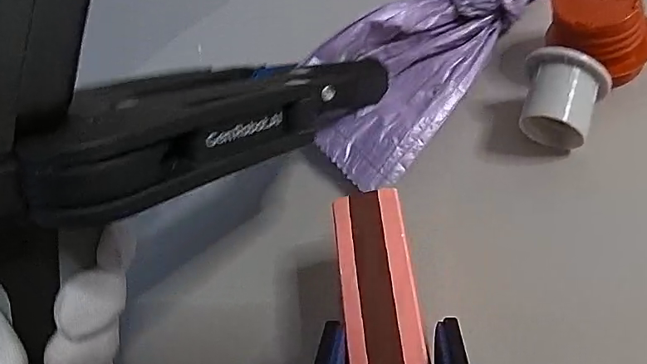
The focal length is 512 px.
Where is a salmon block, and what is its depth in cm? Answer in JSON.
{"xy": [383, 317], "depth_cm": 11.9}
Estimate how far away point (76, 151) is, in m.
0.095
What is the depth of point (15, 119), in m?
0.097
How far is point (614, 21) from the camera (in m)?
0.159
